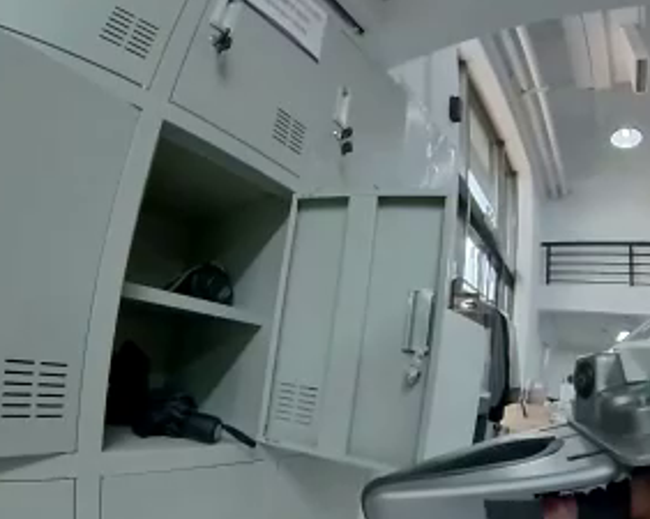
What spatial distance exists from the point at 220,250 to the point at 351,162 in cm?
33.0

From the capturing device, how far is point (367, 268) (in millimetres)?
519

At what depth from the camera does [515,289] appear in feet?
18.239

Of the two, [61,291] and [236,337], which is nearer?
[61,291]

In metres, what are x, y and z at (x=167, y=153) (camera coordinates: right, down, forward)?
(-0.226, -0.164, 0.494)

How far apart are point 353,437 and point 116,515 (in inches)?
13.28

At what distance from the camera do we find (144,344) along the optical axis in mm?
732

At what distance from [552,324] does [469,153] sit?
3.727 meters

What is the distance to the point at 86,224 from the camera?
1.113 ft

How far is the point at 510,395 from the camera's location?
2.255 m

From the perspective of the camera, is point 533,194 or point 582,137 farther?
point 533,194

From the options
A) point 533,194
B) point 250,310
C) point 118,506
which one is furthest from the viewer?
point 533,194

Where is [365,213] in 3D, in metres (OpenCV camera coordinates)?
(0.062, -0.072, 0.547)

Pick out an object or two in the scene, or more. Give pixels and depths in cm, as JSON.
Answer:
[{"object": "umbrella", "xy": [164, 416], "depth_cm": 42.5}]

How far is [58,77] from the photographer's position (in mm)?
315

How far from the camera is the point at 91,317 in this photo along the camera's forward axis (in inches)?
13.04

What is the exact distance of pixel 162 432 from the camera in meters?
0.421

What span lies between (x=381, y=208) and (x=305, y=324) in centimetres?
21.4
